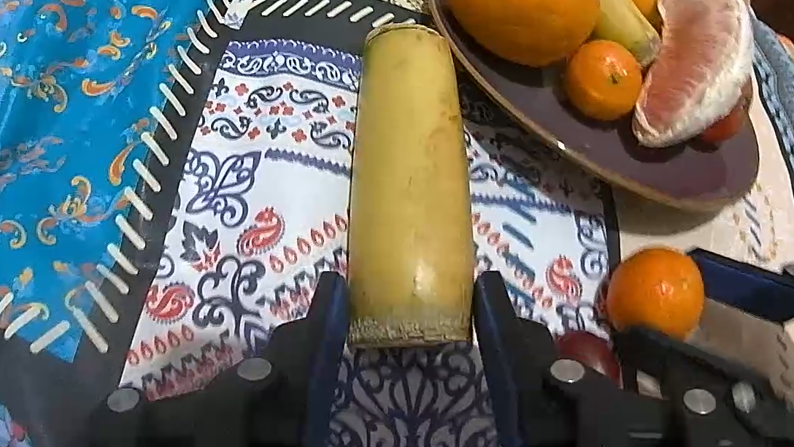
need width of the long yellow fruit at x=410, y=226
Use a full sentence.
A gripper closing on the long yellow fruit at x=410, y=226 needs an opening of about 3.3 centimetres.
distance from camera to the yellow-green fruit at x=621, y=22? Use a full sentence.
From where the picture was taken, the yellow-green fruit at x=621, y=22 is about 18.9 centimetres away.
